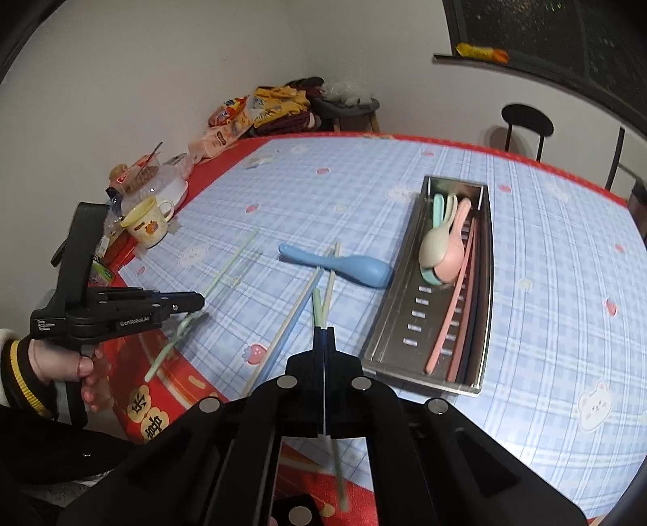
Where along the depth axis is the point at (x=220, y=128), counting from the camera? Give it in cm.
76.3
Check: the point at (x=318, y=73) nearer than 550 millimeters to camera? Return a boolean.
false
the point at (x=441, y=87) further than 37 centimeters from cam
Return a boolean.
true
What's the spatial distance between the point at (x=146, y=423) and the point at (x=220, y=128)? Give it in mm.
919
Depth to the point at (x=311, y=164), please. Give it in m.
0.514
